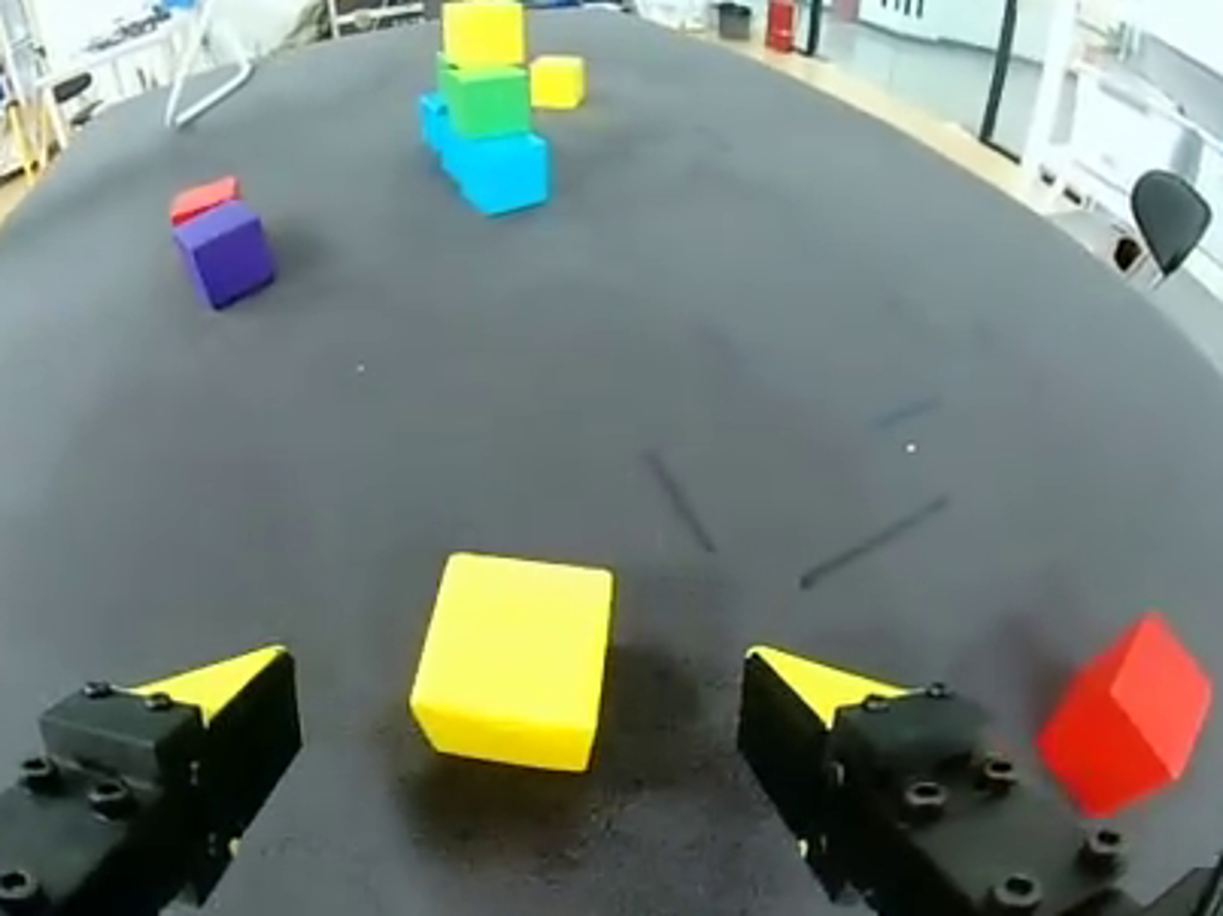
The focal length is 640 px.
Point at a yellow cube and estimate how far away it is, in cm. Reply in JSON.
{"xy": [517, 629], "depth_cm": 10.2}
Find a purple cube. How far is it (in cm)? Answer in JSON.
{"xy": [223, 244], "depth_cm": 21.7}
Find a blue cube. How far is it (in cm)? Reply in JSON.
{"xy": [499, 174], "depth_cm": 26.1}
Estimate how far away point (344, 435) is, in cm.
17.9
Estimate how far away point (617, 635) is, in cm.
13.4
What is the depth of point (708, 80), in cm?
45.0
